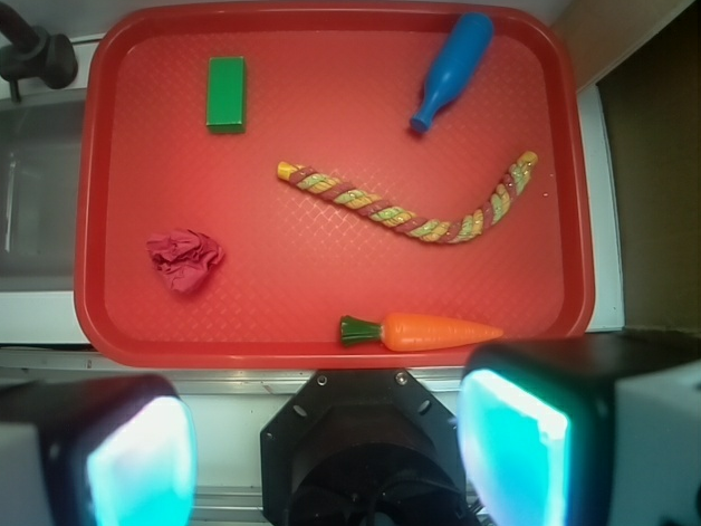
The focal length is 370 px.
<question>Roughly how far is the spot at (514, 175) from the spot at (469, 45) in the actual scene? Measure in cm. Leave out the unit.</question>
<answer>11.4</answer>
<question>What's the camera depth reading for the spot at (217, 75)? Measure in cm. Leave out the unit.</question>
<answer>30.1</answer>
<question>Tell me the distance between the spot at (281, 447) and the spot at (217, 75). Measure in cm. Leave out the unit.</question>
<answer>30.5</answer>
<question>How far is the spot at (27, 252) from me, looking through this camera? Measure in cm. Leave out the unit.</question>
<answer>30.2</answer>
<question>How much farther from the viewer is the spot at (199, 36) than the spot at (281, 447)? Measure in cm. Leave out the unit.</question>
<answer>4.0</answer>
